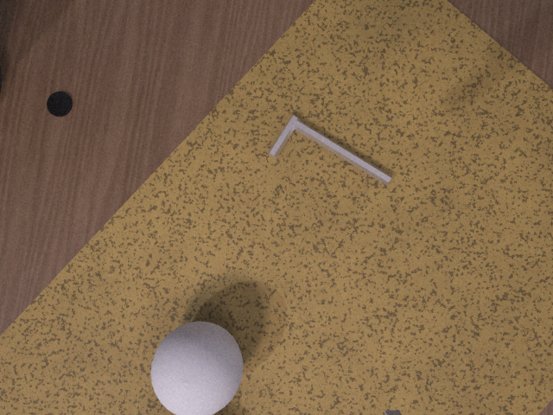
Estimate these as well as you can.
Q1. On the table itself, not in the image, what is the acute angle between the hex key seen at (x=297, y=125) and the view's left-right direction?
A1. roughly 32°

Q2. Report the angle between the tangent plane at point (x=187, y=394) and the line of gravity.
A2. roughly 79°

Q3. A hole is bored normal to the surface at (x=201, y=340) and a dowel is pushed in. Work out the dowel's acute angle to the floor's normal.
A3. roughly 54°

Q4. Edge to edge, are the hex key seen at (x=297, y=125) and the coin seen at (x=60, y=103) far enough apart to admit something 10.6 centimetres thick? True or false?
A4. true

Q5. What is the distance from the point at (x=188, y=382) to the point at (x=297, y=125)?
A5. roughly 17.7 centimetres

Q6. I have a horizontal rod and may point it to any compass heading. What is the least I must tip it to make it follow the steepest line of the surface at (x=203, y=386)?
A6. roughly 22°

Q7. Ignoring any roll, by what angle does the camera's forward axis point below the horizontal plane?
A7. roughly 85°

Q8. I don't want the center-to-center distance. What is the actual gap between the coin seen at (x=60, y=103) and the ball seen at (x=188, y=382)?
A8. roughly 17.8 centimetres

